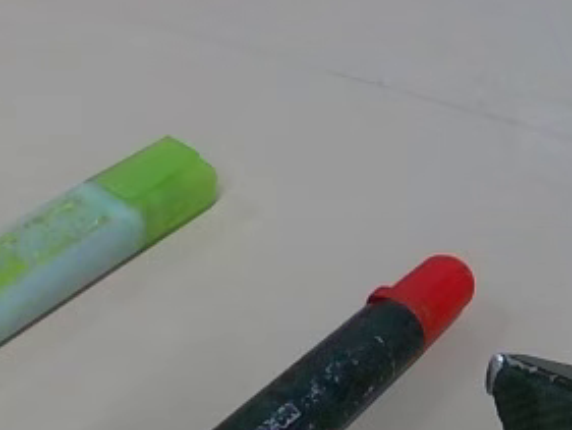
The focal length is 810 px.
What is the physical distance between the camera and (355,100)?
310 mm

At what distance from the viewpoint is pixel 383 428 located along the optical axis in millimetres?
189

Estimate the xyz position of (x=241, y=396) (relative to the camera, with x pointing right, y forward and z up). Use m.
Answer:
(-0.010, 0.189, -0.043)

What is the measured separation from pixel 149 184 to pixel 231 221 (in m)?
0.030

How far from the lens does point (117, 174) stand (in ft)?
0.731

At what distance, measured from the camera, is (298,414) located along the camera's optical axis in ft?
0.550

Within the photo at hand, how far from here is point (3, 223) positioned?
0.730 ft

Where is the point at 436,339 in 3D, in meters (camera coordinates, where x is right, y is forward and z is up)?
(0.038, 0.215, -0.032)

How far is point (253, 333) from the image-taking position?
0.206 m

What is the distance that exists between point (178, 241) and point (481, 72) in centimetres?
17.1

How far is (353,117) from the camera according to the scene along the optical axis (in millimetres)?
301

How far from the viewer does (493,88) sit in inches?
13.19

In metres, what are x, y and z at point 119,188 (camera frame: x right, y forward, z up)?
(-0.046, 0.218, 0.007)

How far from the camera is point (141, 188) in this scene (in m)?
0.221
